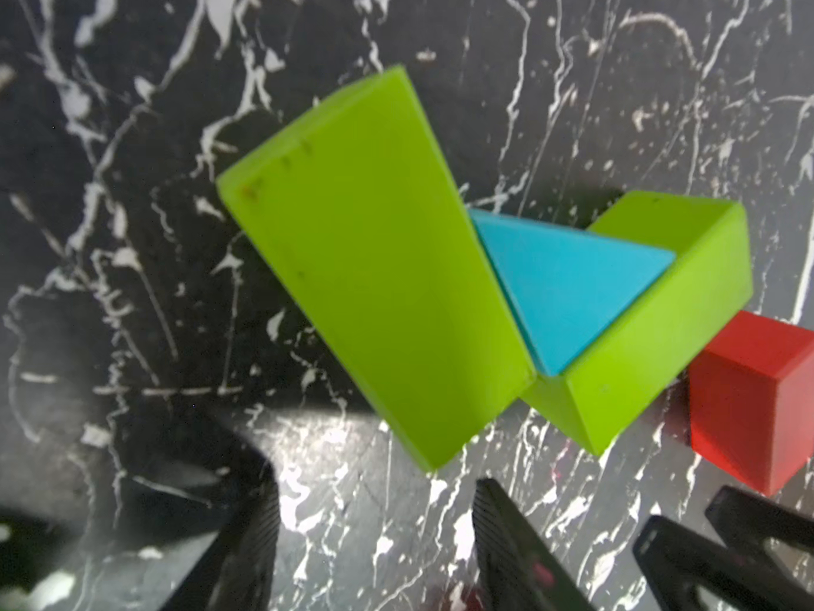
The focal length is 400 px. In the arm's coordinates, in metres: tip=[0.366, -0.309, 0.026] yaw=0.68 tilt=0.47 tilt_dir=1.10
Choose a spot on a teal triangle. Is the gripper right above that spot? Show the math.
Teal triangle: at (564, 294)
Where the gripper would land: (367, 479)
Gap right in the picture ~ 0.029 m
Gap up in the picture ~ 0.051 m
Picture right, in the arm's axes = (cos(yaw), sin(yaw)) = (cos(0.68), sin(0.68)) = (0.778, 0.629)
Picture up, in the arm's axes = (-sin(yaw), cos(yaw)) = (-0.629, 0.778)
Move = gap right * picture right + gap up * picture up = 0.029 * (0.778, 0.629) + 0.051 * (-0.629, 0.778) = (-0.010, 0.058) m
Goal = tip + move = (0.366, -0.309) + (-0.010, 0.058) = (0.356, -0.251) m
Distance to move = sqrt((-0.010)**2 + 0.058**2) = 0.059 m
Lined up (within 0.02 m)? 0.059 >= 0.02, so no
